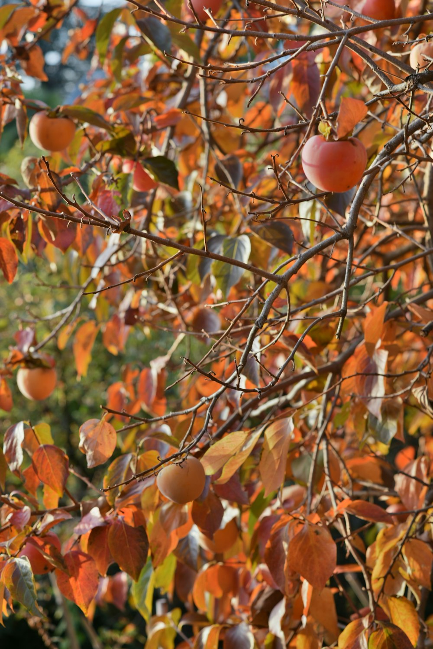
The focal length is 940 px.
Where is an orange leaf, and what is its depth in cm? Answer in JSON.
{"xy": [275, 454], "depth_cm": 105.8}
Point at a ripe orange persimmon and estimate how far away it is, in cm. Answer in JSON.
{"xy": [334, 163], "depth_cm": 93.2}
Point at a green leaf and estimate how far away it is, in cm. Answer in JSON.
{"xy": [144, 590], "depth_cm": 126.4}
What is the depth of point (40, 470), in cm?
110.6
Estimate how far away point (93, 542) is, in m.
1.07
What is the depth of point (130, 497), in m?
1.08
